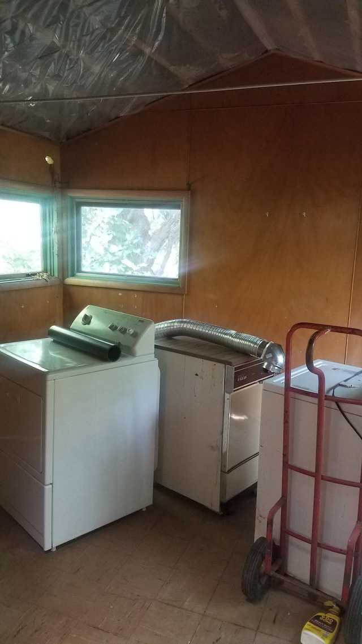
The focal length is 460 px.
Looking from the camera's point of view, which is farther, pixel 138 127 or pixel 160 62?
pixel 138 127

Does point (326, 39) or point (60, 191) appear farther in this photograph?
point (60, 191)

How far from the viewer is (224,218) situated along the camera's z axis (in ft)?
11.0

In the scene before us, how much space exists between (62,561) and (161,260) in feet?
7.34

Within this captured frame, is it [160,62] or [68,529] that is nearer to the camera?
[68,529]

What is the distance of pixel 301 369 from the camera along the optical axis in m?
2.20

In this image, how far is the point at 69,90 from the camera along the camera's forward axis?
9.67ft

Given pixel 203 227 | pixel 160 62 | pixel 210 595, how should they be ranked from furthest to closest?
pixel 203 227 > pixel 160 62 > pixel 210 595

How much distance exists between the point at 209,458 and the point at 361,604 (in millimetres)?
1023

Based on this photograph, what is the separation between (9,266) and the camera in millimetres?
3531

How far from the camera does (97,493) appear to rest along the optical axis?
7.70 feet

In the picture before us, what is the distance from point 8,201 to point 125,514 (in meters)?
2.38

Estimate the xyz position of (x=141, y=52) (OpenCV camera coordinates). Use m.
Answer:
(-0.23, -1.58, 2.71)

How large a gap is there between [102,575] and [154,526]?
448mm

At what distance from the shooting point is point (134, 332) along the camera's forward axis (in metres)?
2.45

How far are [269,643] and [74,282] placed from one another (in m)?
2.93

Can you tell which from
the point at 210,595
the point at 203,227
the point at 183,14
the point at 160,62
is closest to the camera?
the point at 210,595

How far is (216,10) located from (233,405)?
6.77ft

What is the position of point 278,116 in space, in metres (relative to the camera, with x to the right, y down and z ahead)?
(0.66, -1.40, 3.13)

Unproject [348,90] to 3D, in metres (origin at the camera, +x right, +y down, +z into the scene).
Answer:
(1.06, -1.46, 2.91)

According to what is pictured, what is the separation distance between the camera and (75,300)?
396 centimetres

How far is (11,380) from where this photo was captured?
91.3 inches

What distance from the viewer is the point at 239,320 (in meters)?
3.41
